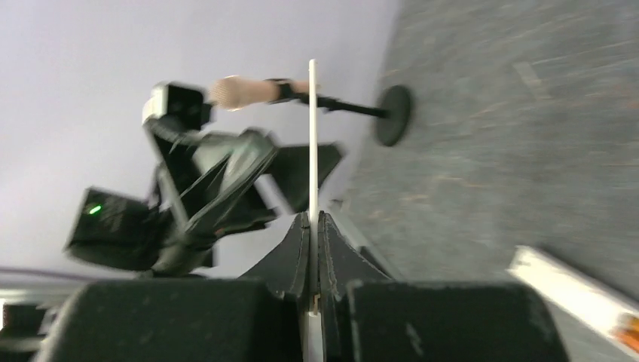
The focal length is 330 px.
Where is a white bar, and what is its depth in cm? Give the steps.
Location: (578, 293)
Edge pixels: (571, 314), (594, 280)
Size in the image = √((594 - 571)² + (314 - 280)²) = 41 px
True size ≈ 3.3 cm
Depth = focal length · true size / size in the image = 330 · 3.3 / 41 = 26.6 cm
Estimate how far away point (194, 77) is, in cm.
66.0
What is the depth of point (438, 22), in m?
0.527
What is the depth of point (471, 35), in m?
0.454
